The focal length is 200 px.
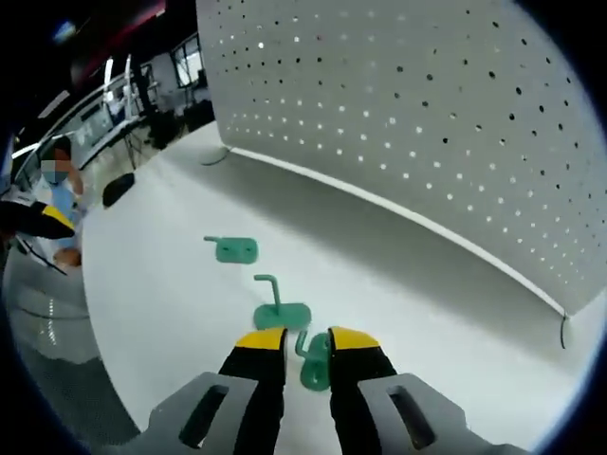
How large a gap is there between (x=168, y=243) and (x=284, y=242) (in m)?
0.145

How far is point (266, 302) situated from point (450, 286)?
0.173 metres

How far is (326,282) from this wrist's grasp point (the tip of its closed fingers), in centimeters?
4.2

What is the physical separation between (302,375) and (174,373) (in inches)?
4.35

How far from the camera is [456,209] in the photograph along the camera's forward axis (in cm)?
16.4

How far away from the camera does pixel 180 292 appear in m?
0.161

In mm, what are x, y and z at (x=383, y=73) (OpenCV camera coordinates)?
(65, -136, 120)

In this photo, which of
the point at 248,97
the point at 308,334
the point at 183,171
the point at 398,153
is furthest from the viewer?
the point at 183,171

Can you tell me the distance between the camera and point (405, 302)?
0.494 ft

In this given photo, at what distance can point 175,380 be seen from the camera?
0.350 feet

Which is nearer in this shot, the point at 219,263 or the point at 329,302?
the point at 329,302

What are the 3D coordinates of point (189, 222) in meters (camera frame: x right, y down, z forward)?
(-0.148, -0.015, 0.221)

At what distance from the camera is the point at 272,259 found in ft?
0.606

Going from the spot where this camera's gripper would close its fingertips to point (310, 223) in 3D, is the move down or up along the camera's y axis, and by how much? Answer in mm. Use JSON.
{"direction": "up", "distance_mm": 67}

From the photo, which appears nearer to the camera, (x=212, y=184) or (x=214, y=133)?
(x=212, y=184)

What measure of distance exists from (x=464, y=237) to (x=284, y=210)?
21.0 cm

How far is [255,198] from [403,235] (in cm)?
17.8

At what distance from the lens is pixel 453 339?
4.79 inches

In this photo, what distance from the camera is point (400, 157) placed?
0.170 meters

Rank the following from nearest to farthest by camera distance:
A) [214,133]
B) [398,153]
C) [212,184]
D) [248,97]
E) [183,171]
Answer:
1. [398,153]
2. [248,97]
3. [212,184]
4. [183,171]
5. [214,133]

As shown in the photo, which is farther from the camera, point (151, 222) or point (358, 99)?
point (151, 222)

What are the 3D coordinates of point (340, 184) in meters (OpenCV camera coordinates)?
(0.043, -0.064, 0.248)

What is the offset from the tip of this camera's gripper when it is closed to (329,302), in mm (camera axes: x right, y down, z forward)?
(7, 0, 29)

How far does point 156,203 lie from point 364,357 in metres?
0.340

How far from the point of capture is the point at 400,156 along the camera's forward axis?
17.0 centimetres

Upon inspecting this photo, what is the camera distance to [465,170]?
0.133 meters

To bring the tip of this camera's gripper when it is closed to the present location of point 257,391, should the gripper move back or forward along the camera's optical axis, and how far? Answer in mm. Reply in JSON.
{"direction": "back", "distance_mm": 79}
